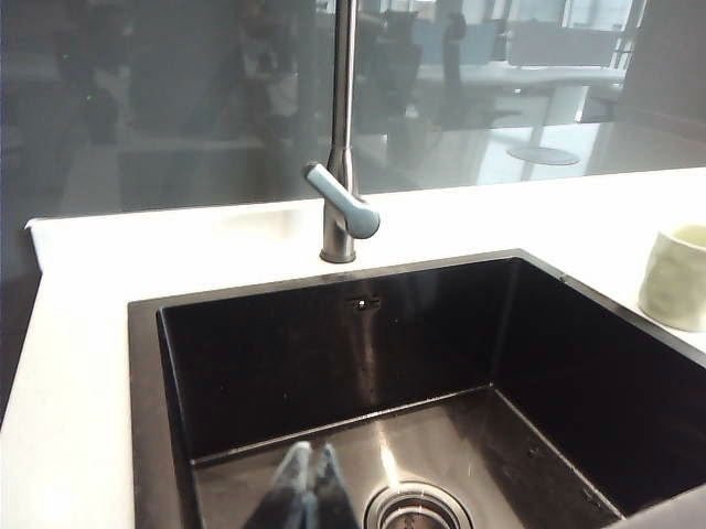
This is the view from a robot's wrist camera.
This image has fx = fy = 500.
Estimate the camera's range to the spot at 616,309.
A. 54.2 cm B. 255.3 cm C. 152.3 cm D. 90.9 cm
A
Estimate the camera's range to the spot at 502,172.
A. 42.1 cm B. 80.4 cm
B
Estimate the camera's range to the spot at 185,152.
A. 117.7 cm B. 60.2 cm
B
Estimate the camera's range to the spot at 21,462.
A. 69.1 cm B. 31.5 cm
B
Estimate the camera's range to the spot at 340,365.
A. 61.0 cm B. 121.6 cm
A
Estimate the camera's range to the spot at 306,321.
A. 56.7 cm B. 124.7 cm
A
